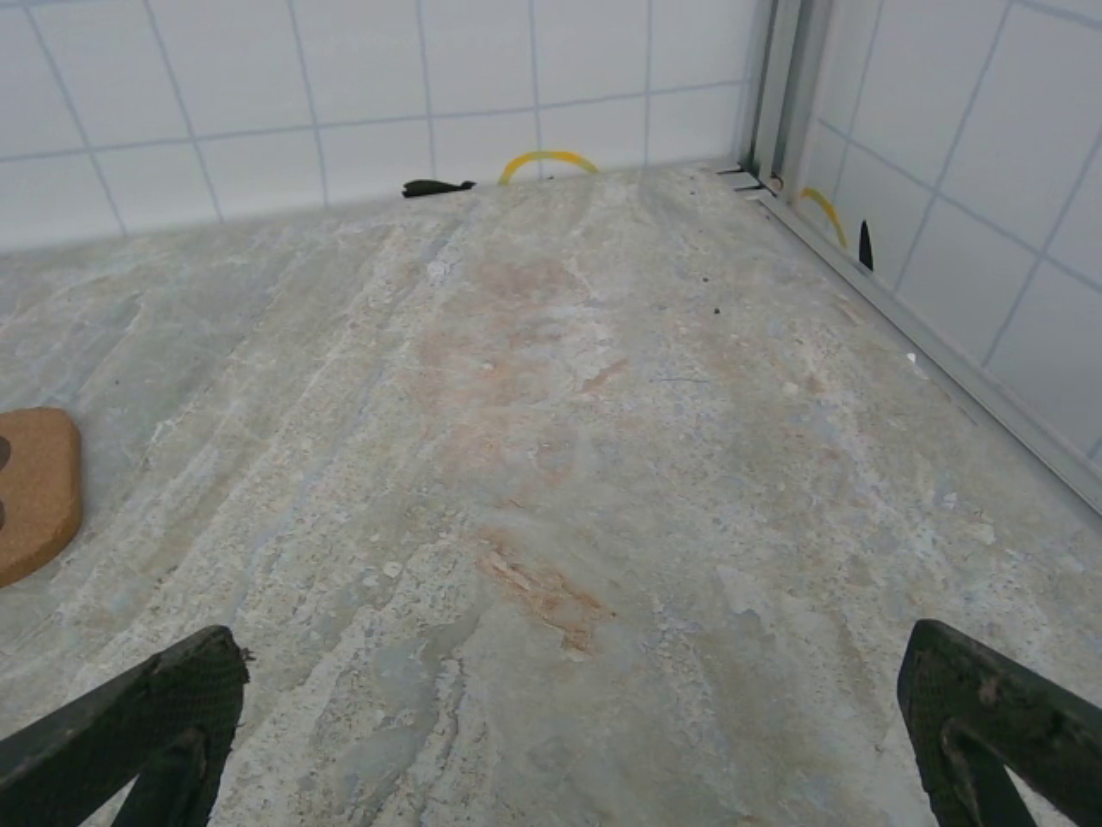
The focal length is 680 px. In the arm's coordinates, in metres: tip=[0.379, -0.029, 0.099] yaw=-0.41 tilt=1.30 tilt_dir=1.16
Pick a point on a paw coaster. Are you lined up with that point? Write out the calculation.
Paw coaster: at (31, 491)
Spot straight below the gripper: below the picture
Offset right in the picture ≈ -0.195 m
Offset up in the picture ≈ 0.112 m
Picture right, in the arm's axes = (cos(yaw), sin(yaw)) = (cos(-0.41), sin(-0.41)) = (0.917, -0.399)
Picture up, in the arm's axes = (-sin(yaw), cos(yaw)) = (0.399, 0.917)
Move = offset right × picture right + offset up × picture up = -0.195 × (0.917, -0.399) + 0.112 × (0.399, 0.917) = (-0.134, 0.181) m
New position = tip + move = (0.379, -0.029) + (-0.134, 0.181) = (0.245, 0.152) m
Length of the move = √((-0.134)² + 0.181²) = 0.225 m
Lined up (within 0.02 m)? 0.225 ≥ 0.02, so no
